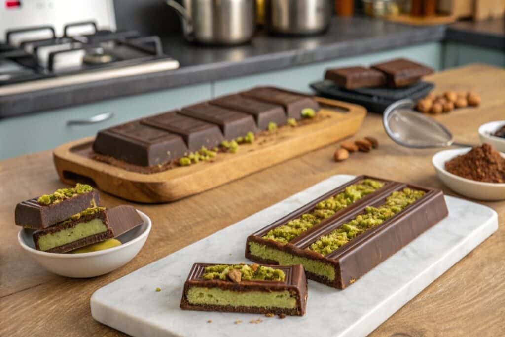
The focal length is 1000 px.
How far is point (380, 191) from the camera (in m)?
0.978
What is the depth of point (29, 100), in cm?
146.2
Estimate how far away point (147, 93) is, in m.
1.618
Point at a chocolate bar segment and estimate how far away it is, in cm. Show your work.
Position in the image: (356, 234)
Edge pixels: (253, 260), (444, 204)
Apparent size = sqrt((444 - 253)^2 + (260 - 204)^2) = 199 px
True size ≈ 17.6 cm
Distance = focal length * true size / apparent size = 1000 * 17.6 / 199 = 88.4 cm
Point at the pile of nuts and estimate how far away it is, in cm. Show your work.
Position in the image: (447, 102)
Edge pixels: (415, 106), (480, 97)
Apparent size = sqrt((480 - 415)^2 + (106 - 97)^2) = 66 px
True size ≈ 9.0 cm
Distance = focal length * true size / apparent size = 1000 * 9.0 / 66 = 136.4 cm
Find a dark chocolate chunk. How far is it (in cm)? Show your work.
Position in the image: (246, 286)
Edge pixels: (183, 290), (306, 290)
Apparent size = 306 - 183 = 123 px
True size ≈ 9.9 cm
Distance = focal length * true size / apparent size = 1000 * 9.9 / 123 = 80.5 cm
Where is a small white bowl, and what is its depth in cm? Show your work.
Position in the image: (90, 258)
Edge pixels: (36, 260), (143, 245)
Apparent size = sqrt((143 - 36)^2 + (260 - 245)^2) = 108 px
True size ≈ 9.3 cm
Distance = focal length * true size / apparent size = 1000 * 9.3 / 108 = 86.1 cm
